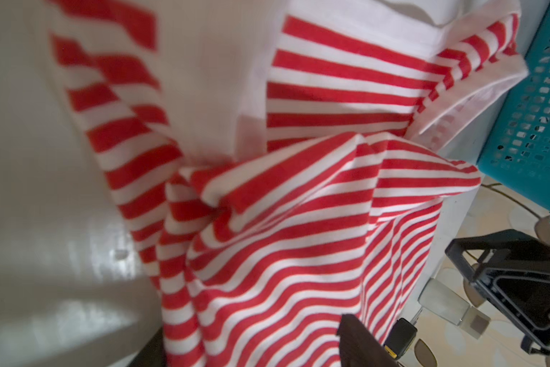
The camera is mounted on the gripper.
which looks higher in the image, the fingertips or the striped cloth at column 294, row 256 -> the striped cloth at column 294, row 256
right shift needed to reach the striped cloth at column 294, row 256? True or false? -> true
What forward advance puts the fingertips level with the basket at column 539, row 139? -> 242 mm
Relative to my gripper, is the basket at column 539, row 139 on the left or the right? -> right
